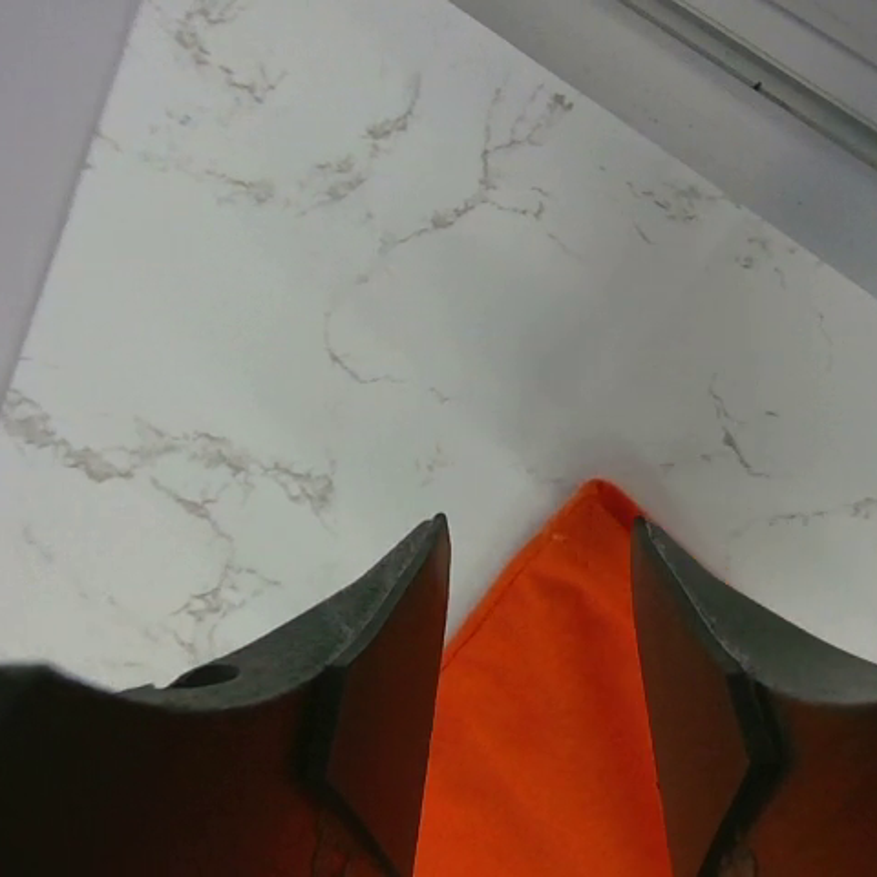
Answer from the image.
**Question:** Could you estimate how far the orange cloth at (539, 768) is from the camera in centimetres?
**Answer:** 18.4 centimeters.

